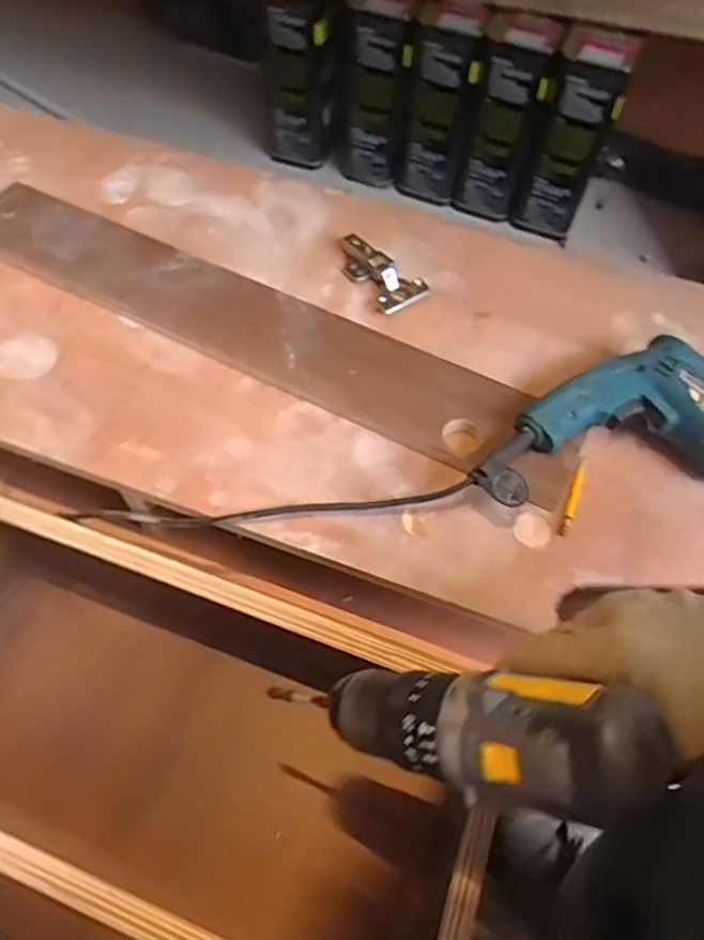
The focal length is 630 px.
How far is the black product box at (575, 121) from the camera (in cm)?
86.8
